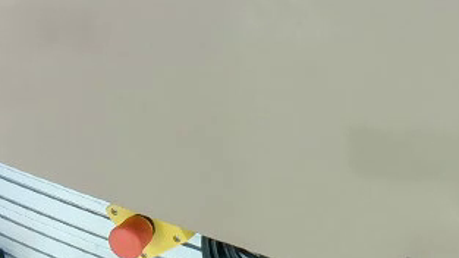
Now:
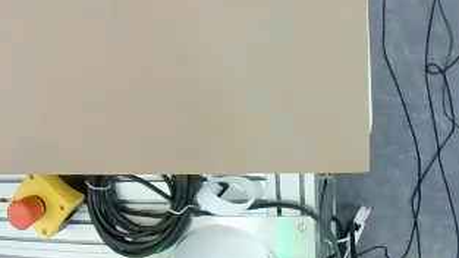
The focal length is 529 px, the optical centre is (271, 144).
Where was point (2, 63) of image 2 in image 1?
[168, 79]
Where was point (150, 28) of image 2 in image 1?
[404, 120]
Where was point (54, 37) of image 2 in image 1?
[264, 78]
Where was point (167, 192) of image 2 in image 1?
hidden
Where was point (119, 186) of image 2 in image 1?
hidden
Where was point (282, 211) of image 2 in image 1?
out of view
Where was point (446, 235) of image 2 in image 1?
out of view
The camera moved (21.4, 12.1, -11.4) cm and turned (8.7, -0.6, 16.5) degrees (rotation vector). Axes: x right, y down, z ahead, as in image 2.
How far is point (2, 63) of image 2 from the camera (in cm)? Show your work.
In image 1: (168, 79)
Lens distortion: too large to triangulate
Estimated depth ≈ 51.6 cm
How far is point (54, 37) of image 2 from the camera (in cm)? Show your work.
In image 1: (264, 78)
Lens distortion: too large to triangulate
Estimated depth ≈ 50.1 cm
